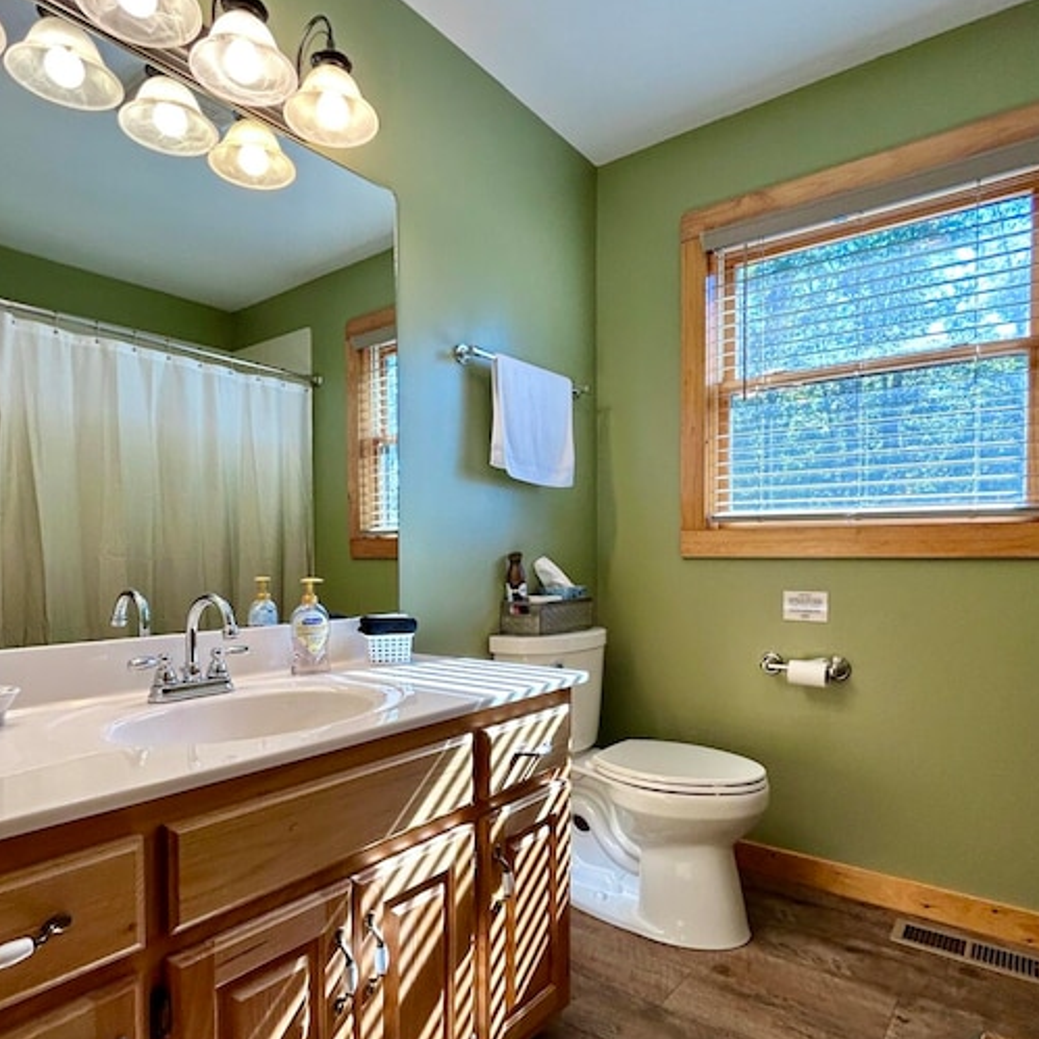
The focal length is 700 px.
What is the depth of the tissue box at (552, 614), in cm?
217.8
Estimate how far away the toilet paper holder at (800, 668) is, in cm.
212.5
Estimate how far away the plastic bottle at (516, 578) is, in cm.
220.5
